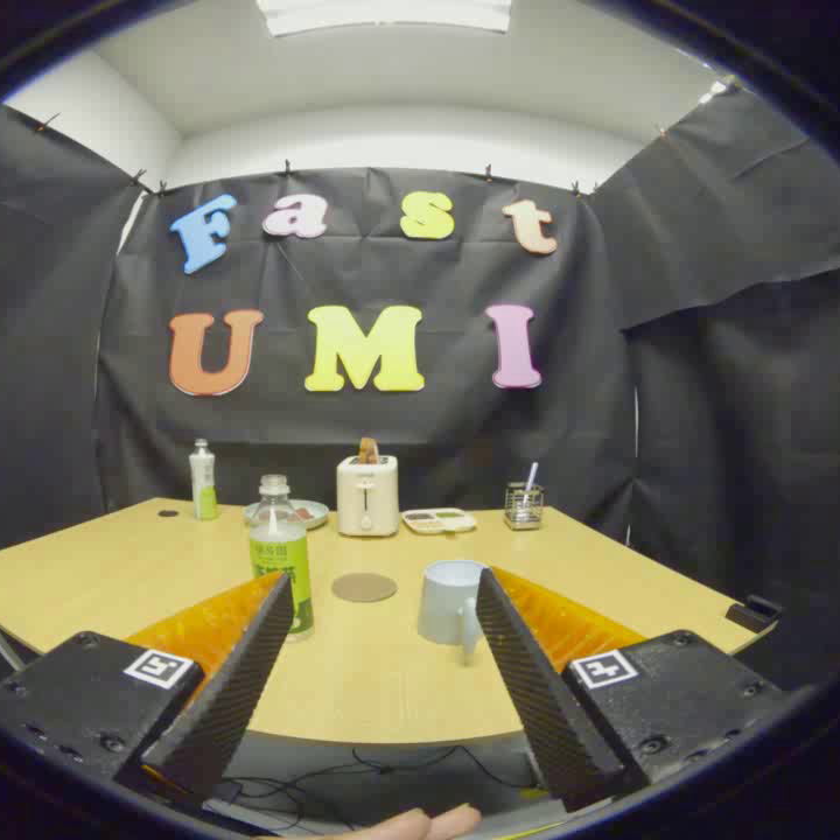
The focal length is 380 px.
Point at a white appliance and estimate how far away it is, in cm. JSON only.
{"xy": [366, 480], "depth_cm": 74.6}
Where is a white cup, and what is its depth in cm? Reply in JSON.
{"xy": [450, 579], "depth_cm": 36.8}
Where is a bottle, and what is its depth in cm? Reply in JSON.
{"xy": [279, 534], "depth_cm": 34.5}
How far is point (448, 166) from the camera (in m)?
1.109
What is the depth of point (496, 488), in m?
1.068
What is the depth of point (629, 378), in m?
1.046
